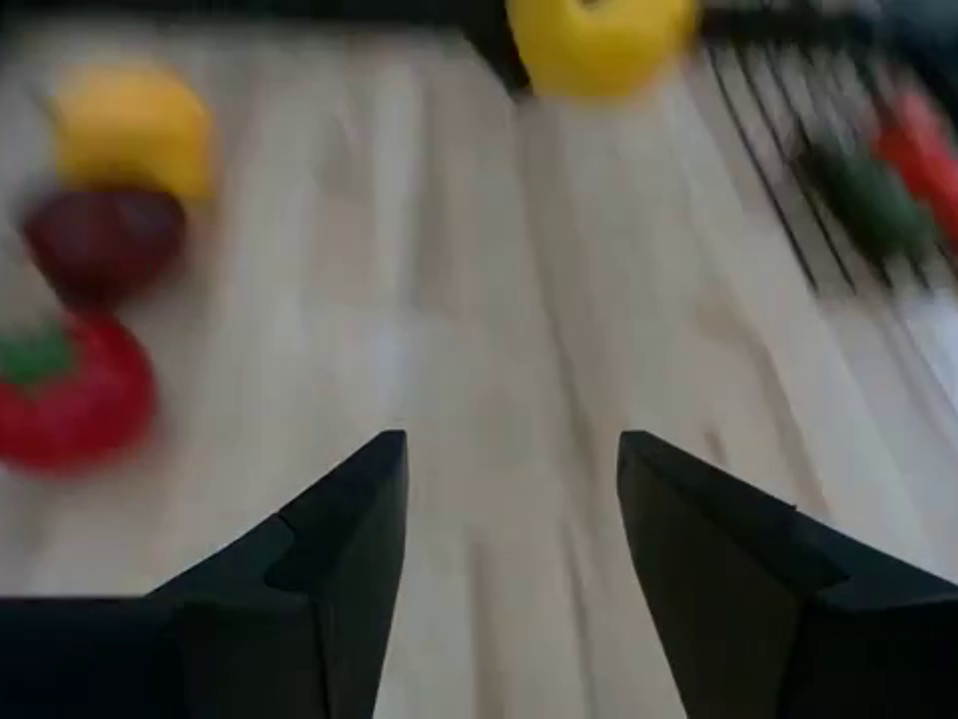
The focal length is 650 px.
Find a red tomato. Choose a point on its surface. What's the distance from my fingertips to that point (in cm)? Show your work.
Where the fingertips would meet: pixel (529, 466), depth: about 10.9 cm
Red tomato: pixel (64, 400), depth: about 24.6 cm
Forward = object depth - fingertip depth = 24.6 - 10.9 = 13.7 cm
Right of the fingertips: about -16.4 cm
Down from the fingertips: about -0.1 cm
Distance = sqrt(forward^2 + right^2 + down^2) = sqrt(13.7^2 + (-16.4)^2 + (-0.1)^2) = 21.4 cm
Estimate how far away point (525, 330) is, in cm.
35.8
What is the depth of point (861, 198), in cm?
40.8
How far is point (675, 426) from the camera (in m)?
0.330
